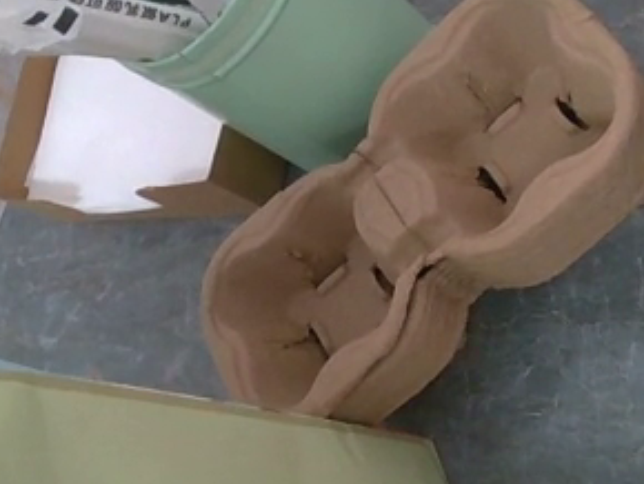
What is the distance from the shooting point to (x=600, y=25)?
0.318 m

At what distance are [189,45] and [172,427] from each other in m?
0.170

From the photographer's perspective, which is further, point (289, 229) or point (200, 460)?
point (289, 229)

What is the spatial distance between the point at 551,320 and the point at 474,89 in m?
0.109

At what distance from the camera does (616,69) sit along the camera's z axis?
12.05 inches

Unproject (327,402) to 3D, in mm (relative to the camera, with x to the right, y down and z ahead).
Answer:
(3, 64, 346)

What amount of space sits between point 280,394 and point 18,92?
1.147 ft

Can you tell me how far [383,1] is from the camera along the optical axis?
0.406m

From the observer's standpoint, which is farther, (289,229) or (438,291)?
(289,229)

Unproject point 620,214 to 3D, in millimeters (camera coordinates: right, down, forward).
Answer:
(113, -10, 322)

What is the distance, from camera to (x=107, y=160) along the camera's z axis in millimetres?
561

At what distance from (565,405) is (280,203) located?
0.154 meters

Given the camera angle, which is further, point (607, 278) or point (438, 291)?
point (607, 278)

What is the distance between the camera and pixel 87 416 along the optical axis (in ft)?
0.817

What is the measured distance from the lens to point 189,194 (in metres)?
0.495

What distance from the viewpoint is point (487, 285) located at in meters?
0.355

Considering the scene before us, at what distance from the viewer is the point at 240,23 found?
346mm

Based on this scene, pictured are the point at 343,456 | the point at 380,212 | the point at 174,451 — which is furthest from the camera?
the point at 380,212

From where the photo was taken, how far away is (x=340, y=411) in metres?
0.353

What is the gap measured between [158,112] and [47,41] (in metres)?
0.225

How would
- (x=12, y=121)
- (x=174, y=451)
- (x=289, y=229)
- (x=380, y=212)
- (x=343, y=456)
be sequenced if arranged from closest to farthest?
(x=174, y=451) < (x=343, y=456) < (x=380, y=212) < (x=289, y=229) < (x=12, y=121)

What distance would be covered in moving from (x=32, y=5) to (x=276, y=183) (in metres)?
0.211

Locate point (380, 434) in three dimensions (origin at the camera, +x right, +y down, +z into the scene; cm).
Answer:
(2.5, 8.2, 36.9)
